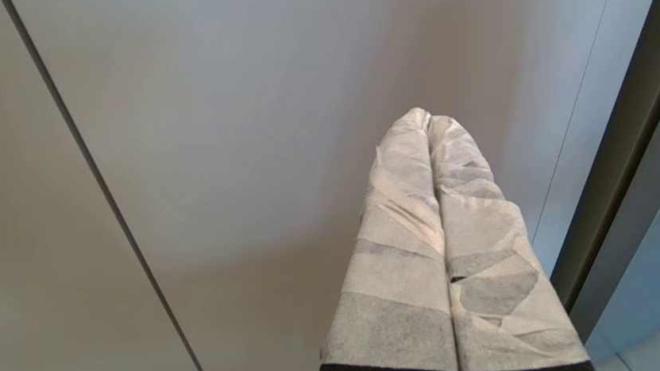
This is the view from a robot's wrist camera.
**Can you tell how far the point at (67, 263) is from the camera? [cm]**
about 44.4 centimetres

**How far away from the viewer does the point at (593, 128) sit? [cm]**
about 60.6 centimetres

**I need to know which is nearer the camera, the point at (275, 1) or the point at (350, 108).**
the point at (275, 1)

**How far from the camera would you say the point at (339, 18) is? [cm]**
about 38.0 centimetres

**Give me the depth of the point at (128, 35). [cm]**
about 33.6 centimetres

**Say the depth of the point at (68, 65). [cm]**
about 33.6 centimetres

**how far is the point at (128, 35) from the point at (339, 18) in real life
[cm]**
about 14.3 centimetres

